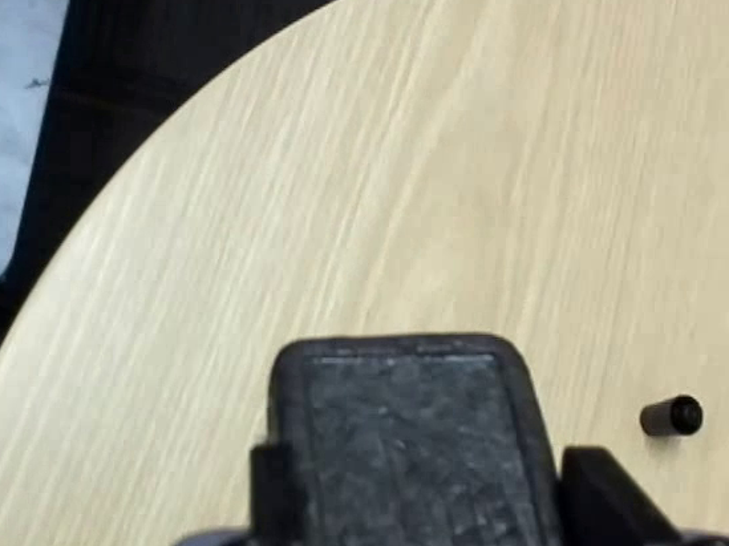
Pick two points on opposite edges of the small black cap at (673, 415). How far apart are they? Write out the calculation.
Real size: about 2.7 cm
Edge pixels: (639, 418), (702, 414)
Size in pixels = sqrt((702 - 639)^2 + (418 - 414)^2) = 63 px
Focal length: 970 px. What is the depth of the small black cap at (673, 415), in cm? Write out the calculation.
Depth = focal length * real size / size in pixels = 970 * 2.7 / 63 = 41.6 cm
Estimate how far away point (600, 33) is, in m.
0.482
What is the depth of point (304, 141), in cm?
43.3
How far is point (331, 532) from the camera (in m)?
0.154
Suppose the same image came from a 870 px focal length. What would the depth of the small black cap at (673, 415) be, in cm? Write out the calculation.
Depth = focal length * real size / size in pixels = 870 * 2.7 / 63 = 37.3 cm
